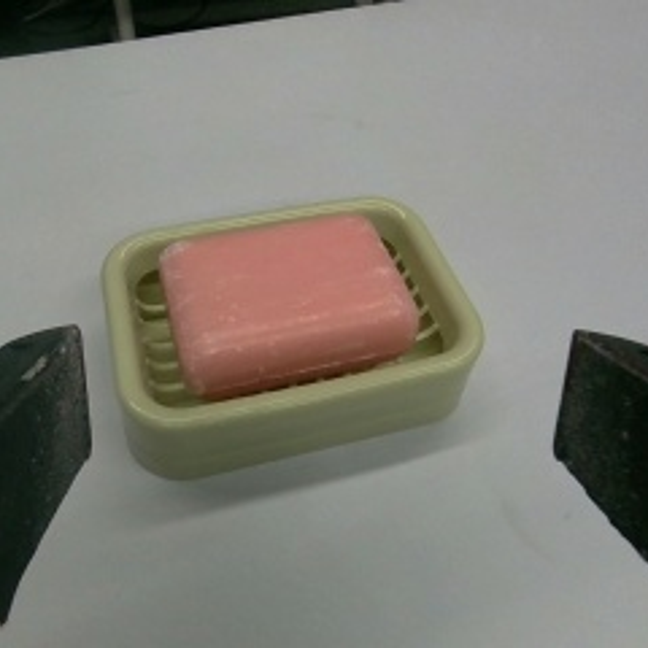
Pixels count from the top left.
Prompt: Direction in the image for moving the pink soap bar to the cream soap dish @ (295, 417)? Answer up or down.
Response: down

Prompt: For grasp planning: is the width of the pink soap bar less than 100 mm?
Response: yep

